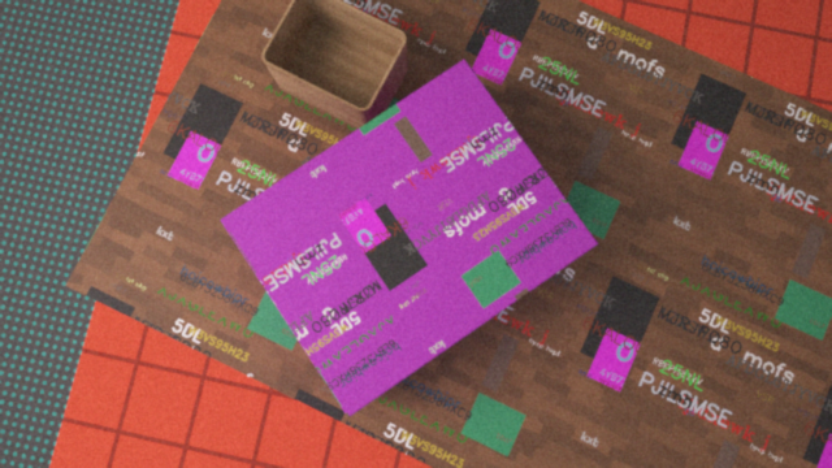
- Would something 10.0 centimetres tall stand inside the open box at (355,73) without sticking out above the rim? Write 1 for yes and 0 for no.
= 0
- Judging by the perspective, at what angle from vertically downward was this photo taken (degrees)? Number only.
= 7
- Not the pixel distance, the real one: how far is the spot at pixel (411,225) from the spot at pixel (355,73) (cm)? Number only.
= 16.4
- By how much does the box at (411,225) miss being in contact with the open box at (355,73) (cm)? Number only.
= 1.3
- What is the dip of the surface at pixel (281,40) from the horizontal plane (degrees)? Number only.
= 90
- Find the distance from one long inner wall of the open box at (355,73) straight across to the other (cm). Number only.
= 6.6
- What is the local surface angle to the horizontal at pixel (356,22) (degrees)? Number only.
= 90
